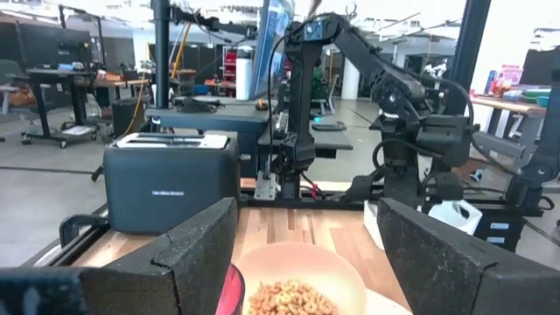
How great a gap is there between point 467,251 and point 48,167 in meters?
3.81

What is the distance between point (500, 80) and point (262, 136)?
2729mm

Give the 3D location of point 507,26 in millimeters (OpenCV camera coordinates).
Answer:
(2322, -1376, 2890)

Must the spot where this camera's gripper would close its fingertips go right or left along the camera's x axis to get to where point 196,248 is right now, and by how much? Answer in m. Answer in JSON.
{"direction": "left", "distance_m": 0.031}

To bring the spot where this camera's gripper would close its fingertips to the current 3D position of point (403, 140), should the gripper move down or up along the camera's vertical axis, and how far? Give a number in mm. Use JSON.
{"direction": "up", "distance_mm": 52}

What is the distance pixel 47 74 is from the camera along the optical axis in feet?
11.10

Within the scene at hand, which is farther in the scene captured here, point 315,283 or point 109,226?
point 109,226

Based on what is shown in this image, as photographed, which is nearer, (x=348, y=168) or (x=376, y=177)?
(x=376, y=177)

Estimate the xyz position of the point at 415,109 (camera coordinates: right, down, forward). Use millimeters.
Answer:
(208, -79, 443)

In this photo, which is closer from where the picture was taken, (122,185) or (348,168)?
(122,185)

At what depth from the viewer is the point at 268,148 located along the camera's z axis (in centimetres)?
105.4

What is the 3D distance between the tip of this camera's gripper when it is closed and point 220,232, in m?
0.04

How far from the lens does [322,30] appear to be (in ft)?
1.78

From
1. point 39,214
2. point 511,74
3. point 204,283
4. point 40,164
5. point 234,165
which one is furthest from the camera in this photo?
point 40,164

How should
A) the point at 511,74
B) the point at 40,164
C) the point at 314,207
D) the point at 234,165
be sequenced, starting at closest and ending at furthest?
the point at 234,165, the point at 314,207, the point at 511,74, the point at 40,164

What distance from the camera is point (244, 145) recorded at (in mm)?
1077

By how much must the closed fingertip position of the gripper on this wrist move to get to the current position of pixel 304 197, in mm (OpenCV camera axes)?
(46, 74, 607)

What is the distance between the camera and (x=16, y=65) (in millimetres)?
3551

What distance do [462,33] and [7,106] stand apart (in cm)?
495.9

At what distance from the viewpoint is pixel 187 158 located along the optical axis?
0.50 m

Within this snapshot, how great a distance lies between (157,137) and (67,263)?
25.6cm

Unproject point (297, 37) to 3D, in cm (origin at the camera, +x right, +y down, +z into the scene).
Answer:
(3.1, -25.1, 57.7)

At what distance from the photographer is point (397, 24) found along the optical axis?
4.32 m

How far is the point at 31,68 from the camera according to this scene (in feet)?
11.26

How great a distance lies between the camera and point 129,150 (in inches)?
19.31

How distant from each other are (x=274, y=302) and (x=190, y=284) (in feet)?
1.15
